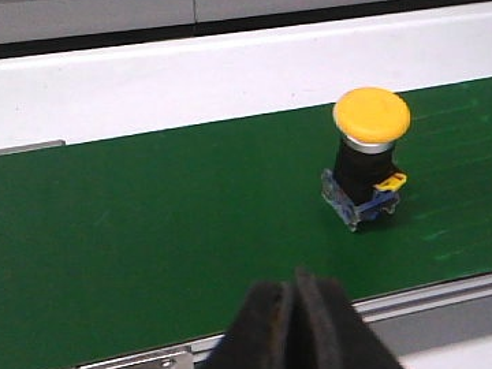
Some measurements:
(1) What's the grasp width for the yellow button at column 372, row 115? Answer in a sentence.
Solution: A gripper closing on the yellow button at column 372, row 115 needs an opening of about 0.035 meters.
